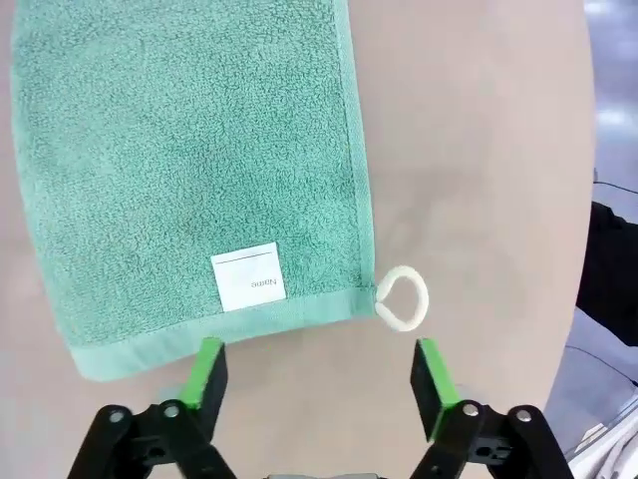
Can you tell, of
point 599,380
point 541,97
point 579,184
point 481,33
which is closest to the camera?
point 481,33

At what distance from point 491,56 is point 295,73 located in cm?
11.9

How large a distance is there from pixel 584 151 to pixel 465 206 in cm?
12.4

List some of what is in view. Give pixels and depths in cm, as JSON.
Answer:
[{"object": "towel", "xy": [190, 151], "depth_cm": 15.6}]

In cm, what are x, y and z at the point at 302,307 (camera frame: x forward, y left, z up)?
(19.0, 1.0, -3.2)

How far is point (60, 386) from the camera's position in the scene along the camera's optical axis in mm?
170

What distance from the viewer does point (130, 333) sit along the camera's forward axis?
0.172 metres

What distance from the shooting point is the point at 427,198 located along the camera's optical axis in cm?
19.1

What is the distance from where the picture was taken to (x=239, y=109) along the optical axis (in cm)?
15.6

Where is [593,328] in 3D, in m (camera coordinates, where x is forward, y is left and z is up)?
(1.599, -1.549, -0.464)

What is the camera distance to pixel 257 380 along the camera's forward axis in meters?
0.198

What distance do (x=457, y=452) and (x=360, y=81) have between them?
0.161m

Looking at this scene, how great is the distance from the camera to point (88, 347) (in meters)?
0.168

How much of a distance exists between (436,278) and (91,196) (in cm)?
19.3

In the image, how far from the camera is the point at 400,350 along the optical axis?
21.5 cm

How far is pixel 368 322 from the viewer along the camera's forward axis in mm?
204

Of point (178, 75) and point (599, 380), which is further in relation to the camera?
point (599, 380)

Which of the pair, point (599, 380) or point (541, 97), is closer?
point (541, 97)
